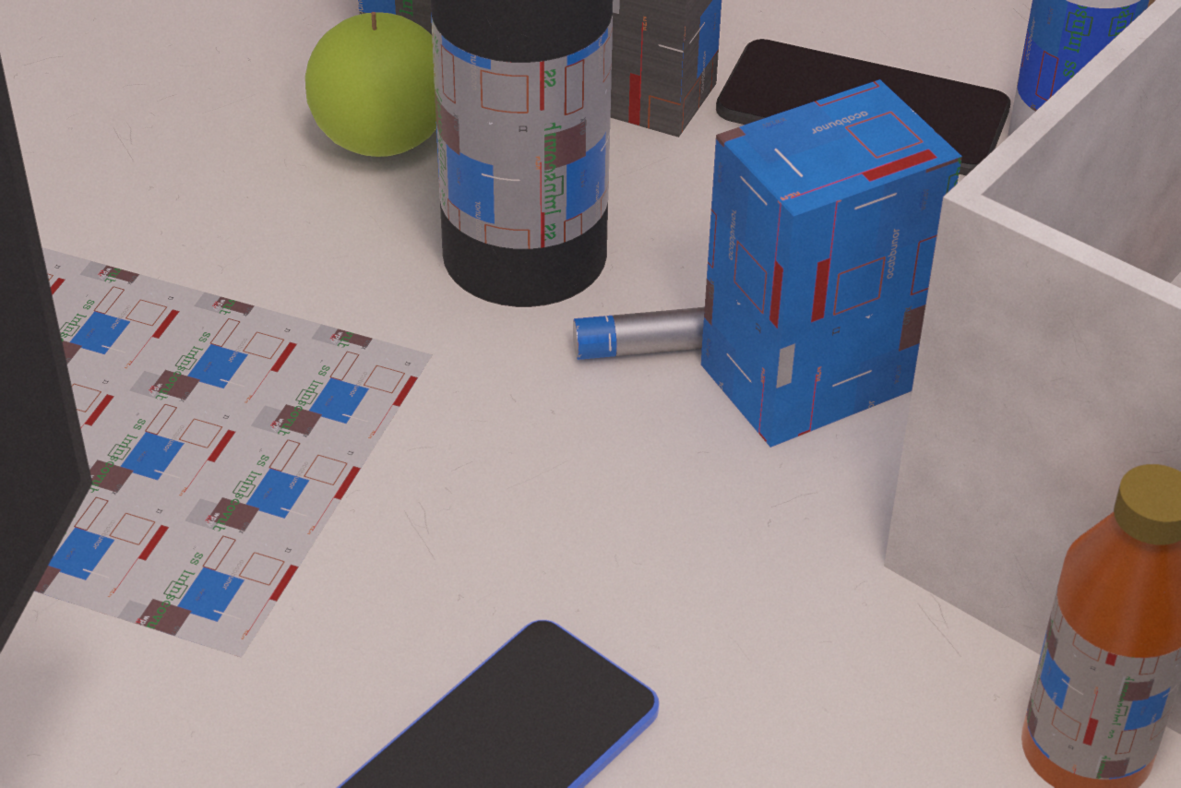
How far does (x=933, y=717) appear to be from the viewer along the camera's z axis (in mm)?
949

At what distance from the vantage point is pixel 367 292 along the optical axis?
1143 millimetres

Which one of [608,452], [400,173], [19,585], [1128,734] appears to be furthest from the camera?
[400,173]

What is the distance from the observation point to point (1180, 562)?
836mm

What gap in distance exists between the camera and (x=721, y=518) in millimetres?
1031

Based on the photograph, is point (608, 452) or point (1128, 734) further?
point (608, 452)

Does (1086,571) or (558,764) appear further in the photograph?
(558,764)

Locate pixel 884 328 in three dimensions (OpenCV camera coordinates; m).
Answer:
(0.141, -0.031, 1.048)

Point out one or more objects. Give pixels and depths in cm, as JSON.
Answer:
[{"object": "box", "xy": [822, 258], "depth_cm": 99.1}]

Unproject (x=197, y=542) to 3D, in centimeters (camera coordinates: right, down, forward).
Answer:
(-18.3, 6.9, 101.6)

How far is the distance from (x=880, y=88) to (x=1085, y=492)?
0.773 feet

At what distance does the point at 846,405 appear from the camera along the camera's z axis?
107.3 cm

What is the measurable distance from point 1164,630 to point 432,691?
31.5 centimetres

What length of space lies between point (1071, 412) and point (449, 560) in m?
0.30

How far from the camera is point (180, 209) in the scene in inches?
46.79

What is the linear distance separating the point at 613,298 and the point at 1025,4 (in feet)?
1.23

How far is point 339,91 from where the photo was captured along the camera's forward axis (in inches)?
46.25

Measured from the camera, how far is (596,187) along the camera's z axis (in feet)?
3.63
